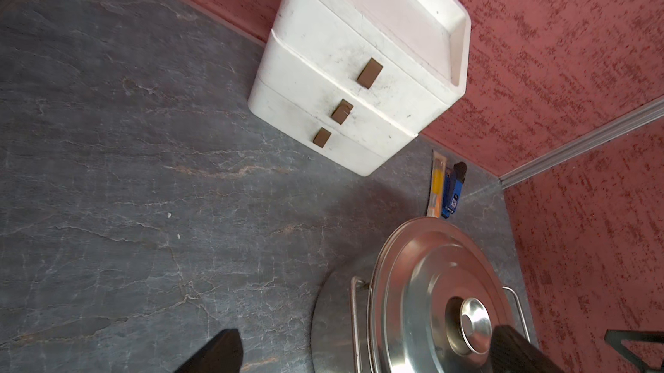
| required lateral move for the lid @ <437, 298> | Right. |
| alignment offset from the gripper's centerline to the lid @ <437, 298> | Right: 8 cm and down: 15 cm. |
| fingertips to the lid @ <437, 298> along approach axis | 15 cm. |
